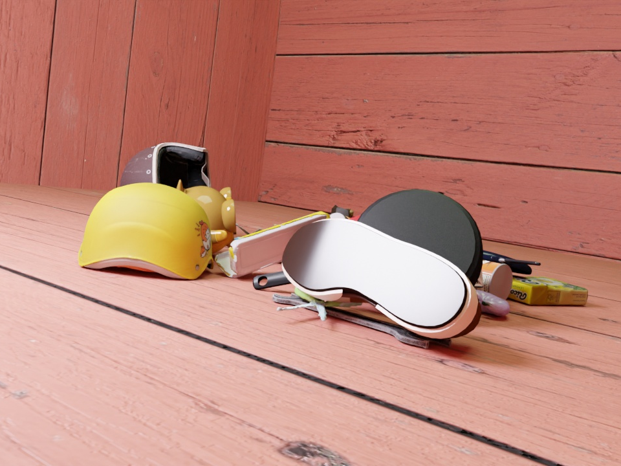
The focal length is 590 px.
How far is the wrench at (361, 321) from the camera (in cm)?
78.7
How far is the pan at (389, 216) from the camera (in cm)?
89.8
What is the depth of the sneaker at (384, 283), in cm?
77.9
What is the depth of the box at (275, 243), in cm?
103.4
